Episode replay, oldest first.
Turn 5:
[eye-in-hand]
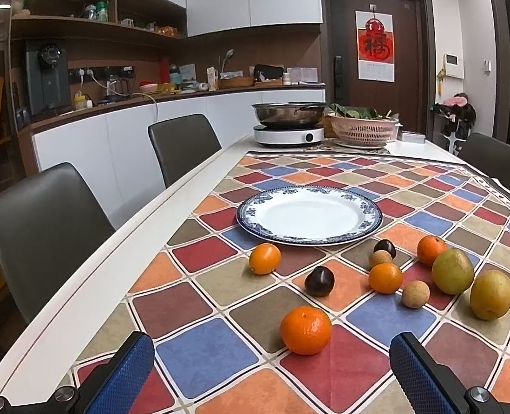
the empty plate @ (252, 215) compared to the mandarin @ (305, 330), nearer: mandarin
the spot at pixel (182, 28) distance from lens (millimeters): 1938
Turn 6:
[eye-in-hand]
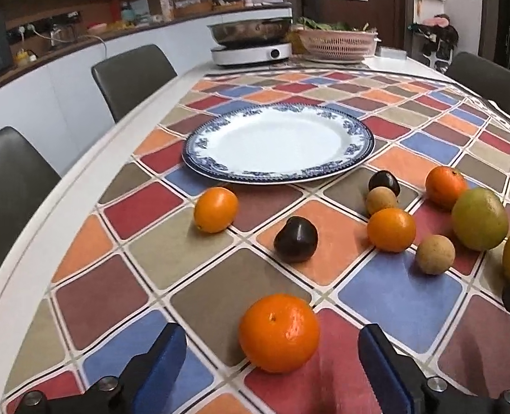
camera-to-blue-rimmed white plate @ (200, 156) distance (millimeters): 302
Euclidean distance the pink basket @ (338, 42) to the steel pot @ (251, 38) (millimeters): 239
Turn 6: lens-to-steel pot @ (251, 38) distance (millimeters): 722
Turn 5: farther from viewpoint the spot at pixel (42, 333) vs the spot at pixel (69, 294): spot at pixel (69, 294)
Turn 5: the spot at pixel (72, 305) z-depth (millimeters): 275
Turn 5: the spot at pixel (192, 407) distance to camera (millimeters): 162
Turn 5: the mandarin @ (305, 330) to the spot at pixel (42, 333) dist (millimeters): 286
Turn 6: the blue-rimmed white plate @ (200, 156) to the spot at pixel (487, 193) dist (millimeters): 270
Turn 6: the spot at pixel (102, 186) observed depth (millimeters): 315
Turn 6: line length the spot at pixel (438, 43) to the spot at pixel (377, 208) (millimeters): 2171
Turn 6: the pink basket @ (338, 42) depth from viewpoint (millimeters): 669
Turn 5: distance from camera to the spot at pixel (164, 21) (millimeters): 1942
